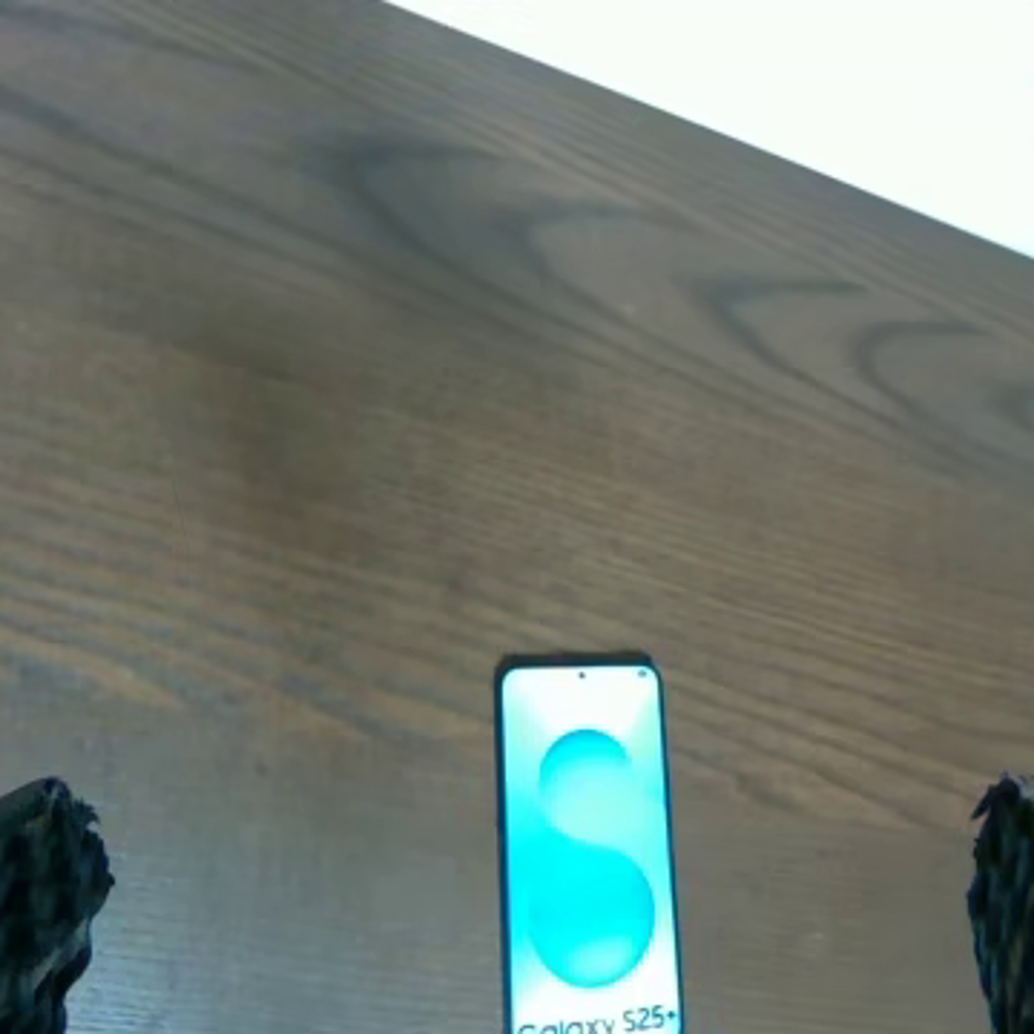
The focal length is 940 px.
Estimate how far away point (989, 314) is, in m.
0.552
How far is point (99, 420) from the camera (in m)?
0.367
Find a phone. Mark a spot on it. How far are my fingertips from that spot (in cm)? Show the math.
Where the fingertips would meet: pixel (538, 848), depth ≈ 9.5 cm
Phone: pixel (581, 705), depth ≈ 39.8 cm
Ahead = object depth - fingertip depth = 39.8 - 9.5 = 30.3 cm
Right of the fingertips ≈ 1.5 cm
Down from the fingertips ≈ 4.6 cm
Straight-line distance = √(ahead² + right² + down²) = √(30.3² + 1.5² + 4.6²) = 30.7 cm
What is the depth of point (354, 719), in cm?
37.3
